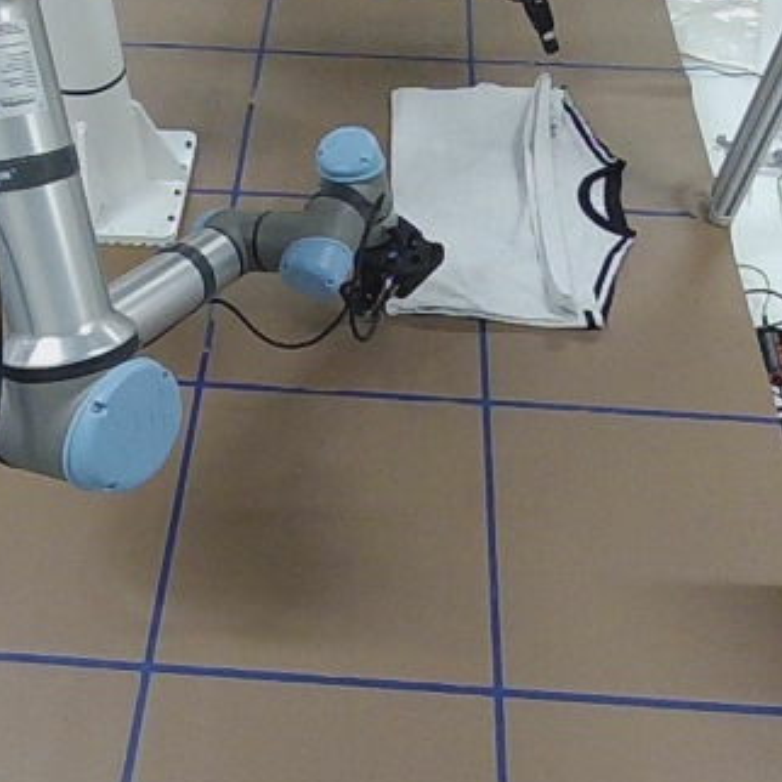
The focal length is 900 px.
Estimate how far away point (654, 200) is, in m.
1.483
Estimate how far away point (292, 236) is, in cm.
103.6
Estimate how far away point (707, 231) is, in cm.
143.0
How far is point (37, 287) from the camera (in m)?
0.695
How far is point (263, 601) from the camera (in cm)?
107.2
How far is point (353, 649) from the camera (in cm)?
103.4
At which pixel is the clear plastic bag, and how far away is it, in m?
(724, 13), 1.969 m
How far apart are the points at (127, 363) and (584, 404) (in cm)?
72.9
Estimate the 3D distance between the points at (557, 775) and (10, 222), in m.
0.772
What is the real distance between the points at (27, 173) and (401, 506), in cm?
65.6
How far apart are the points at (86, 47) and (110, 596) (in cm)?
73.7
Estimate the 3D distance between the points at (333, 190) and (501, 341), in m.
0.397
